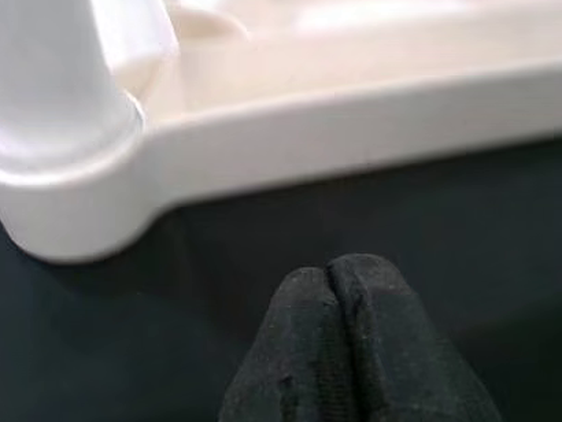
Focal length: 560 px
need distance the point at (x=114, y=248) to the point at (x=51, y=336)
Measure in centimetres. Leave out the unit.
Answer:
3.5
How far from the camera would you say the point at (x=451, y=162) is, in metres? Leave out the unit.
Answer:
0.221
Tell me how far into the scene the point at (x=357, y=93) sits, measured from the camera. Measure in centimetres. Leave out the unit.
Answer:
19.8
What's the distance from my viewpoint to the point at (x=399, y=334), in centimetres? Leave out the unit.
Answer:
7.0
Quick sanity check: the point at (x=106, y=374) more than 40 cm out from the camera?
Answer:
No
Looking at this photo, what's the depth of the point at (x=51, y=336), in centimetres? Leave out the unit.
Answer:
17.1
